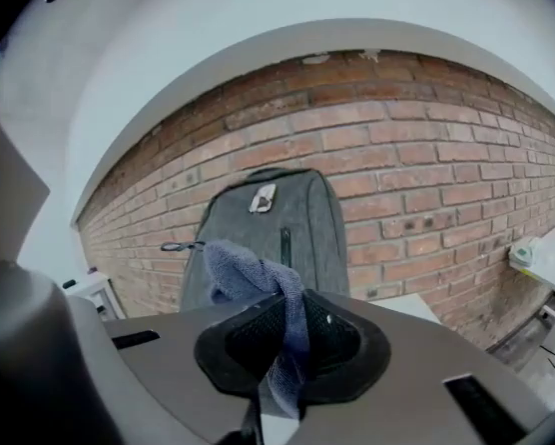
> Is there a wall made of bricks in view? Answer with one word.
Yes
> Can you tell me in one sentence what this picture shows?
A gripper holds a bluish-grey cloth over a grey surface, with a grey backpack standing in front of a brick wall.
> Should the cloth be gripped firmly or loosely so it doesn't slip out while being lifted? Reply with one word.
Firmly
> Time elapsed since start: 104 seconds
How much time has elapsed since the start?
104 seconds have elapsed since the start.
> What's the range from the camera to the backpack at 298,224? [centimeters] Roughly is fine. Write numbers in words.
Twenty-one centimetres
